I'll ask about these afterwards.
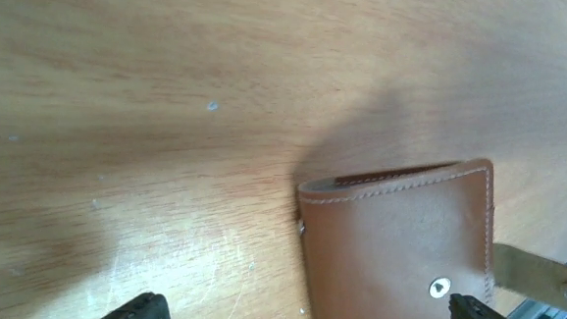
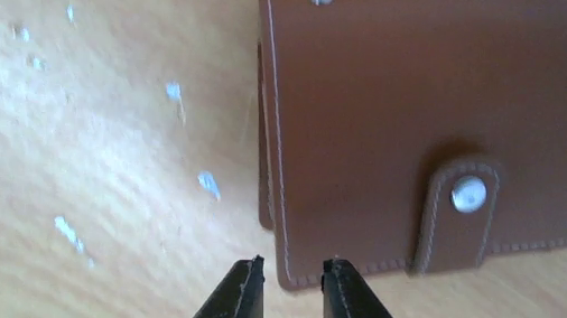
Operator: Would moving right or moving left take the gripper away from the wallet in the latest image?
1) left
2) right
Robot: 1
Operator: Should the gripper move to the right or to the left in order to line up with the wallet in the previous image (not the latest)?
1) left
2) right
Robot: 2
